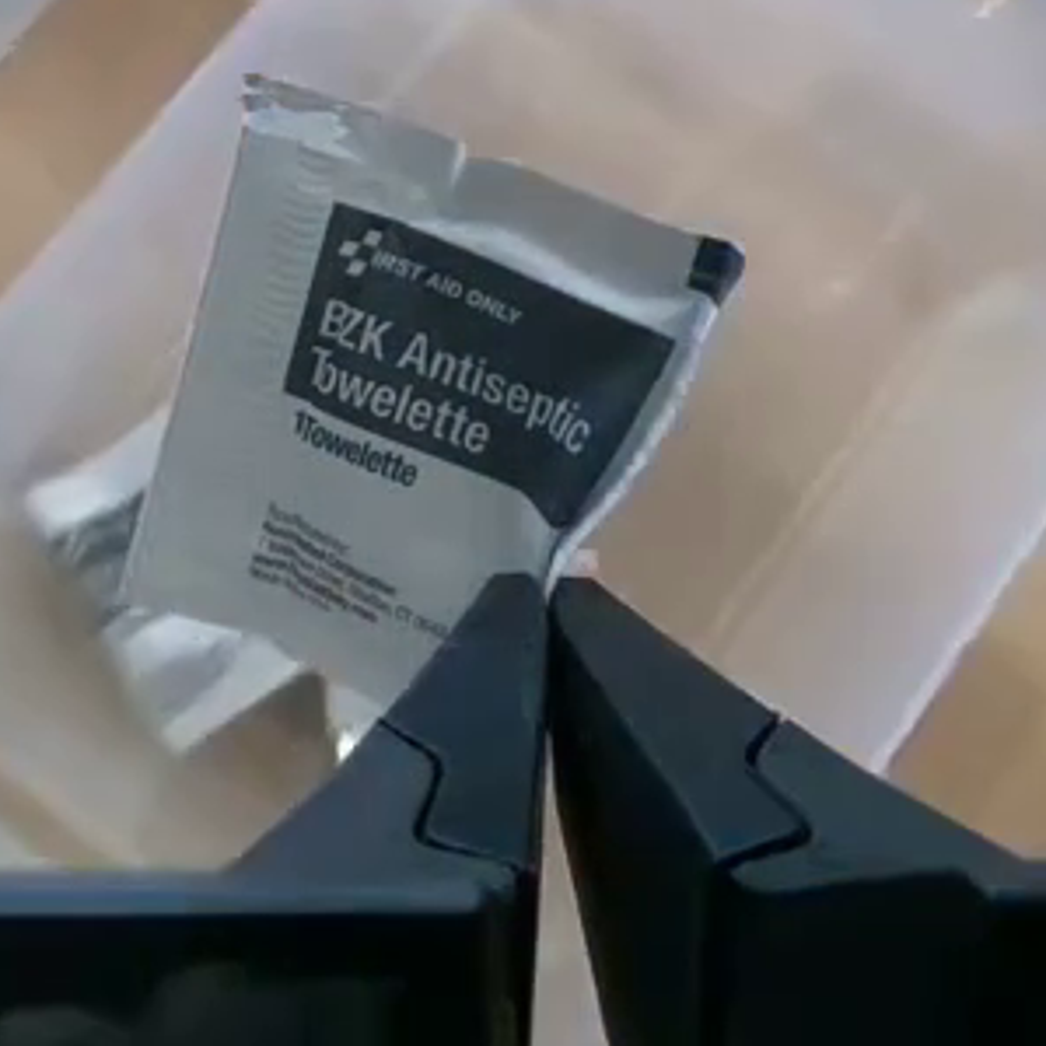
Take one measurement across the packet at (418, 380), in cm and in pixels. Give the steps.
Actual size ~ 5.4 cm
Edge pixels: (312, 664), (500, 163)
Size in pixels = sqrt((500 - 312)**2 + (664 - 163)**2) = 535 px
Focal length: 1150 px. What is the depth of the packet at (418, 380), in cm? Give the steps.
Depth = focal length * actual size / size in pixels = 1150 * 5.4 / 535 = 11.6 cm
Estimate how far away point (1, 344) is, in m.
0.229
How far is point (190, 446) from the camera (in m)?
0.118
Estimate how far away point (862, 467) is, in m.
0.225
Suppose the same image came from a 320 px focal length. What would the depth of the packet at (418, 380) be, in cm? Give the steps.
Depth = focal length * actual size / size in pixels = 320 * 5.4 / 535 = 3.2 cm
